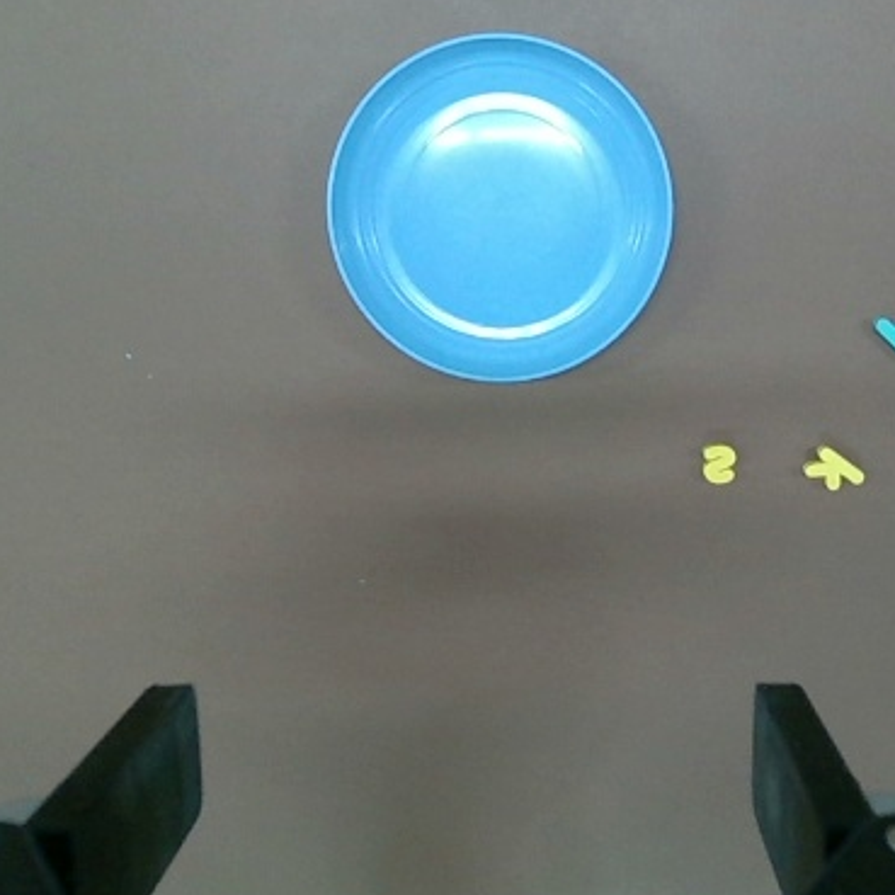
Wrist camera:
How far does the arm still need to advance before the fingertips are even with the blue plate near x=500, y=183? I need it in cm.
40.0 cm
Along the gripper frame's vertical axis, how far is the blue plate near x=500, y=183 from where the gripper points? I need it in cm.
12.5 cm up
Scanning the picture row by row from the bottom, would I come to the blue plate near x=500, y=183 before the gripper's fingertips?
no
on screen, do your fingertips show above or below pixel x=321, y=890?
above
